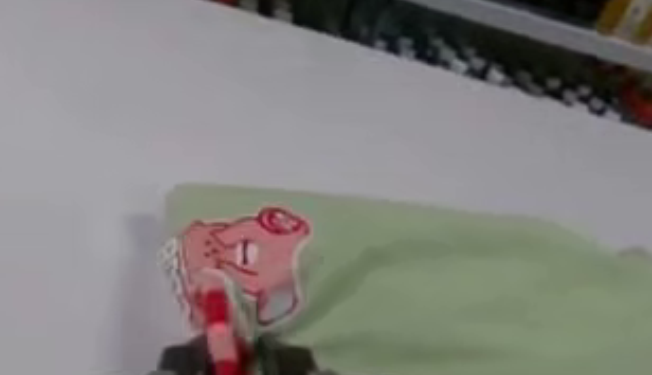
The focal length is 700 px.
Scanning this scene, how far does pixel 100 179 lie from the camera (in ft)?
0.994

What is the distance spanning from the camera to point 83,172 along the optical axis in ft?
0.994

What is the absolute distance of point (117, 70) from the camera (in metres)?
0.399

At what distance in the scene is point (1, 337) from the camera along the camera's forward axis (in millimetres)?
211

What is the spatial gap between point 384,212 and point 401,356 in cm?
8.7

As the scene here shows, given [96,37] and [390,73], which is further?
[390,73]

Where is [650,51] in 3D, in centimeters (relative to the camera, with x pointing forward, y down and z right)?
(146.5, -25.7, 60.4)

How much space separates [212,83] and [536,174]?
22.8 centimetres

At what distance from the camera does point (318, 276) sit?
0.947 ft

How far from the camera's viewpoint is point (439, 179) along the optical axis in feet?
1.442

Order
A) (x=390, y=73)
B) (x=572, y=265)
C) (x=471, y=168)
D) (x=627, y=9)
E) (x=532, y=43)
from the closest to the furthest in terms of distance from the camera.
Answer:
(x=572, y=265)
(x=471, y=168)
(x=390, y=73)
(x=627, y=9)
(x=532, y=43)

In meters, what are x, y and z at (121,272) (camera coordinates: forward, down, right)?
(0.260, 0.033, -0.078)

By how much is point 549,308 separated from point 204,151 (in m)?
0.181

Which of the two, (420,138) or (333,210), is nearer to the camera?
(333,210)

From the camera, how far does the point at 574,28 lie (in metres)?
1.407

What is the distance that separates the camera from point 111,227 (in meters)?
0.278

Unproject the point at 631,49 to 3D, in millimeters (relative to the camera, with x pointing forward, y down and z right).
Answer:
(1450, -259, 565)

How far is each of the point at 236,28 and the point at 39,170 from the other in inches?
10.64

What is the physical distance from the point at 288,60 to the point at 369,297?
0.262 meters

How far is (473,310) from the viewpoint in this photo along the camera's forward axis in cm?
32.2

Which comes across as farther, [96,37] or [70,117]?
[96,37]

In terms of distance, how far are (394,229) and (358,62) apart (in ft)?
0.831

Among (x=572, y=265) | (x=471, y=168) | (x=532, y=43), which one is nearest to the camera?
(x=572, y=265)
